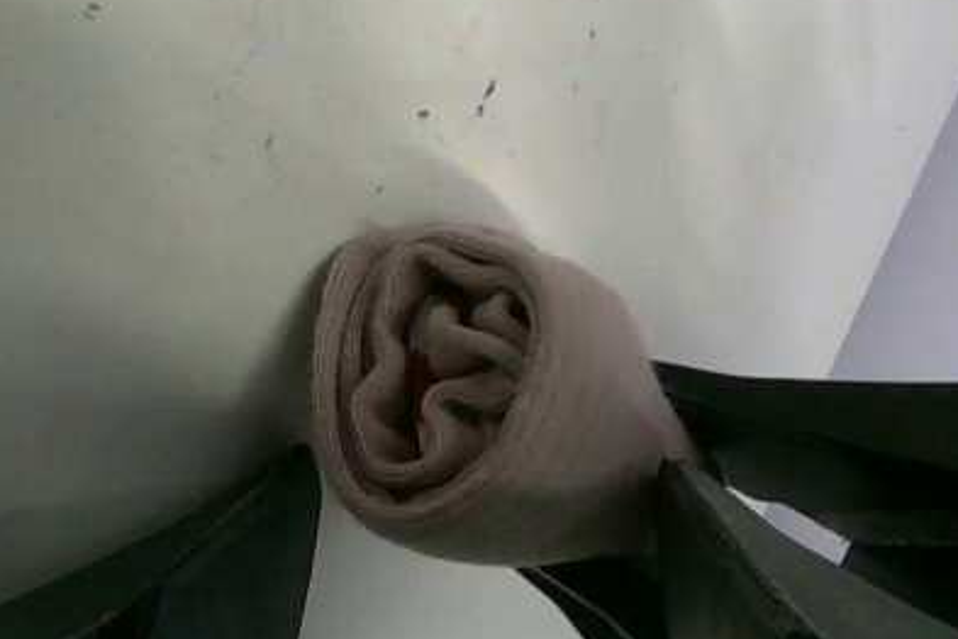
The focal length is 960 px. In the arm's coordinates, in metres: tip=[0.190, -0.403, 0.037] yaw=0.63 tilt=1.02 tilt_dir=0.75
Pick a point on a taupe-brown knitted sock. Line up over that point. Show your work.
Taupe-brown knitted sock: at (498, 428)
Where the gripper would land: (355, 409)
Offset right in the image ≈ -0.006 m (as if seen from straight overhead; perspective puts the point's pixel right of the landing spot)
Offset up in the image ≈ 0.021 m
Image right, in the arm's axes = (cos(yaw), sin(yaw)) = (cos(0.63), sin(0.63)) = (0.808, 0.589)
Image up, in the arm's axes = (-sin(yaw), cos(yaw)) = (-0.589, 0.808)
Move = offset right × image right + offset up × image up = -0.006 × (0.808, 0.589) + 0.021 × (-0.589, 0.808) = (-0.017, 0.013) m
Goal = tip + move = (0.190, -0.403) + (-0.017, 0.013) = (0.173, -0.390) m
Length of the move = √((-0.017)² + 0.013²) = 0.021 m
Lined up to begin with (within 0.02 m)? 0.021 ≥ 0.02, so no
